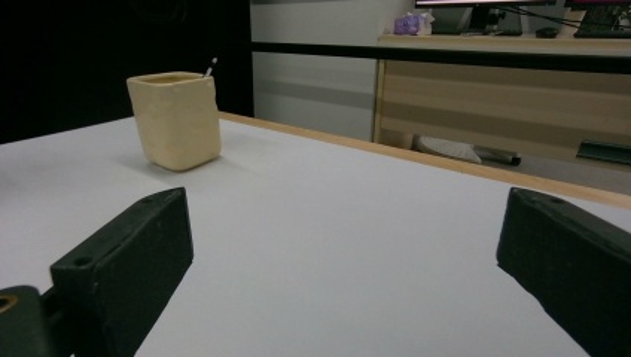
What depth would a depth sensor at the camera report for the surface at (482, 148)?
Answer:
~1.979 metres
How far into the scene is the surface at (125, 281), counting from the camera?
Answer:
~0.064 metres
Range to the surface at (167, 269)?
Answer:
~0.079 metres
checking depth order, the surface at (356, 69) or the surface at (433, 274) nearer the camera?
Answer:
the surface at (433, 274)
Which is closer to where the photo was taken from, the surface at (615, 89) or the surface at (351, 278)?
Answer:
the surface at (351, 278)
